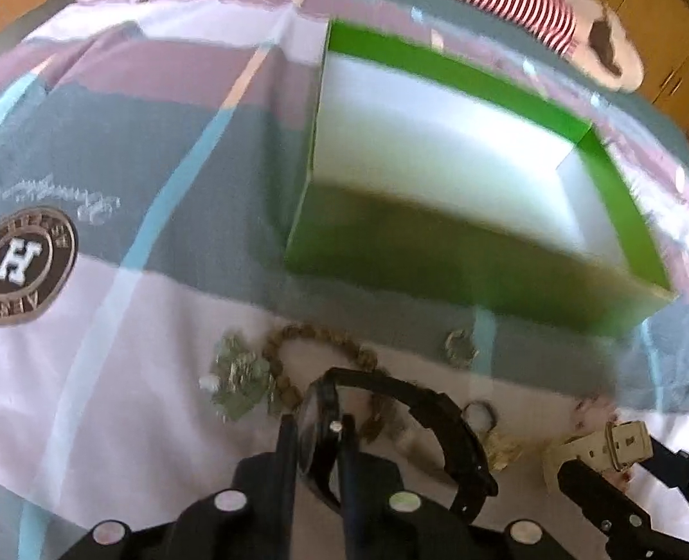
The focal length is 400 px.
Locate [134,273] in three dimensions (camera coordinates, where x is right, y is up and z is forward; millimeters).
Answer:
(-109, 6, 186)

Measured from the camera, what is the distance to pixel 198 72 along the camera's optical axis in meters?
0.296

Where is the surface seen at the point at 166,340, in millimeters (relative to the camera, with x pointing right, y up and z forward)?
(-84, -27, 172)

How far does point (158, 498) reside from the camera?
5.27 inches

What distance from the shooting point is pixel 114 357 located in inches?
6.33

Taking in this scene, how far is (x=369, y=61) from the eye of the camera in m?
0.293

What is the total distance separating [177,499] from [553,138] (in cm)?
41.8

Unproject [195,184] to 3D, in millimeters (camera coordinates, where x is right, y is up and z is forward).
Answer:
(-90, 61, 227)

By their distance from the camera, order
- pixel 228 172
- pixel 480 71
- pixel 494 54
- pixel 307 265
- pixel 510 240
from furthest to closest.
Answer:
pixel 494 54 → pixel 480 71 → pixel 228 172 → pixel 307 265 → pixel 510 240

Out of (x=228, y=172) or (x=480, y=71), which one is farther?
(x=480, y=71)

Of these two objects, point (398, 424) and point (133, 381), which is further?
point (398, 424)

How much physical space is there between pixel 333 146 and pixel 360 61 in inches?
3.52

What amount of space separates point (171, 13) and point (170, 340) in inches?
15.84

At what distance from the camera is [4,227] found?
6.87 inches

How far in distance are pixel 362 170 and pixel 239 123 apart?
9.6 cm

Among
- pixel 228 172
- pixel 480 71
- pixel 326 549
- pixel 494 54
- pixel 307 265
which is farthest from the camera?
pixel 494 54

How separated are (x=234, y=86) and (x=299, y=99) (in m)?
0.056

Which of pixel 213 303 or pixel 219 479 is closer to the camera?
pixel 219 479

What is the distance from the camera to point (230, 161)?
0.244 m

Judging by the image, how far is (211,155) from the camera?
0.243 meters

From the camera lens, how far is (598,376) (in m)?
0.241

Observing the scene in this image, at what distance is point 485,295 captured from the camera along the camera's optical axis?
8.79 inches

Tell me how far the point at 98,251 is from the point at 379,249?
0.496 ft
